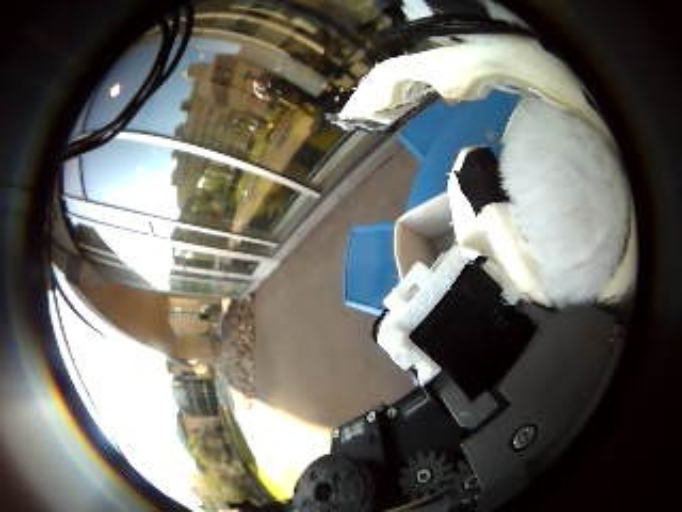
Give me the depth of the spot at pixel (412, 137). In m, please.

0.749 m.

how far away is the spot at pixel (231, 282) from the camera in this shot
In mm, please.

3172 mm.

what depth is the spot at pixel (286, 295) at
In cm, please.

237.2 cm.

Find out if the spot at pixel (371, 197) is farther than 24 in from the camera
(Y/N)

Y.

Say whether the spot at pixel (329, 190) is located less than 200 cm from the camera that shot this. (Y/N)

Y.

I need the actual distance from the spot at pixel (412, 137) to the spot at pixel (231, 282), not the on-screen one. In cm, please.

394.3 cm.

